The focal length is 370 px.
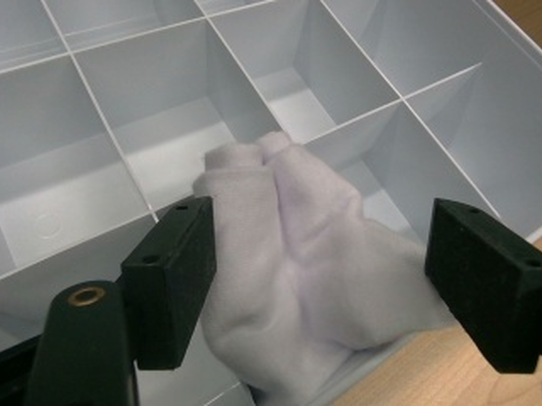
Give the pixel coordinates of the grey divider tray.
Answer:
(520, 127)

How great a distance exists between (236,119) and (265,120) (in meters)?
0.041

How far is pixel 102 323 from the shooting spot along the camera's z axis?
0.060m

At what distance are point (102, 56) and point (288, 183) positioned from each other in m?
0.149

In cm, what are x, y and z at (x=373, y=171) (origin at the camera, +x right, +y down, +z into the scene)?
(7.5, -2.3, 26.7)

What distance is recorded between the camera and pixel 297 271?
0.431ft

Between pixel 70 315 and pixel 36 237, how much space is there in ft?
0.580

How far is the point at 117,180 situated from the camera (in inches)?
9.27

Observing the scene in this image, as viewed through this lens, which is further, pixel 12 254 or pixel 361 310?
pixel 12 254

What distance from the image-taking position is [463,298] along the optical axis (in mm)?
84

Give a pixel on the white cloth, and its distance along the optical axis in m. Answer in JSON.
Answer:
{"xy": [309, 254], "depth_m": 0.126}

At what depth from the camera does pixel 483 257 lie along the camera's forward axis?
0.251 feet

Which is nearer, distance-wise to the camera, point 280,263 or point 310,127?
point 280,263

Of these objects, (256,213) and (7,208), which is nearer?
(256,213)

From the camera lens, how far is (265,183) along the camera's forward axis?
0.403 ft

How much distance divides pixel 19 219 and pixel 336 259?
0.191 meters

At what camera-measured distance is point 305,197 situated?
0.123m

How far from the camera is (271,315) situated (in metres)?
0.107

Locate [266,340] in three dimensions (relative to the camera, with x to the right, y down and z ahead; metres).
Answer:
(-0.001, 0.038, 0.102)
